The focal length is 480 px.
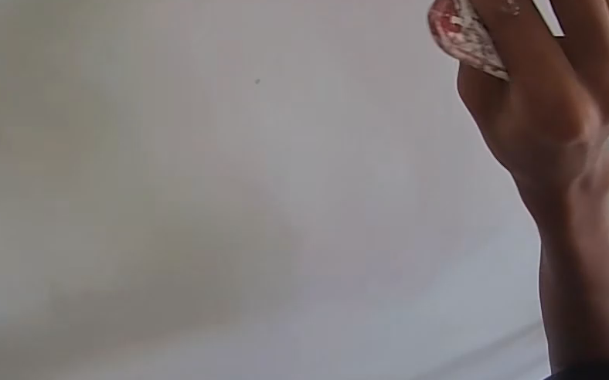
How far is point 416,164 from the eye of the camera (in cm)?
36.2

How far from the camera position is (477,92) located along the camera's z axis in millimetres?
184

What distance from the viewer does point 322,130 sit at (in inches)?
12.29

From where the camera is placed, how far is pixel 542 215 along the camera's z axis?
223 mm

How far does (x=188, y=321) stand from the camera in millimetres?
442

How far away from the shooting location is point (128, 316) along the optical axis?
40.4 centimetres

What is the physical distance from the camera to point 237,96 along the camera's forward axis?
0.272 m

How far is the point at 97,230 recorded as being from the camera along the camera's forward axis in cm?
31.1

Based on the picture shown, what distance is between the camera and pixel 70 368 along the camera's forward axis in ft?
1.433
